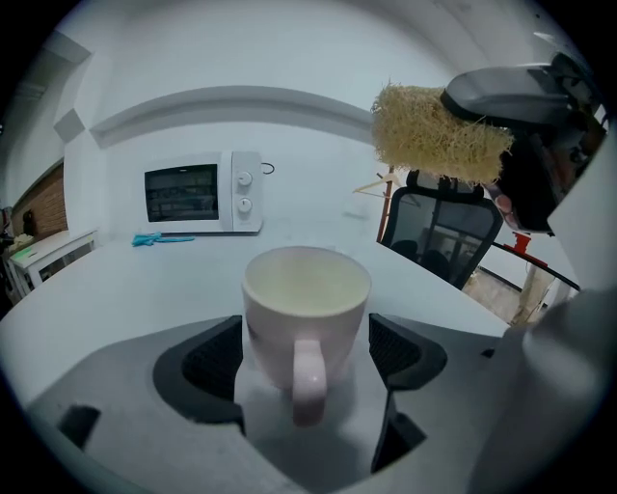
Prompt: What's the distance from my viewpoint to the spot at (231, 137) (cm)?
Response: It's roughly 68.1 centimeters from the lens.

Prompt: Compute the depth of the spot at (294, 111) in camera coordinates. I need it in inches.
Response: Around 27.8 inches.

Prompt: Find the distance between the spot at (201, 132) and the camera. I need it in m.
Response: I'd estimate 0.620 meters.

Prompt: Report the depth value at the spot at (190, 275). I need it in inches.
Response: The camera is 8.5 inches from the spot at (190, 275).

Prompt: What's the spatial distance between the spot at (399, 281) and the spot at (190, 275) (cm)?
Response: That's roughly 39.4 centimeters.

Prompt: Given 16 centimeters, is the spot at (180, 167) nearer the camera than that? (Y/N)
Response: N

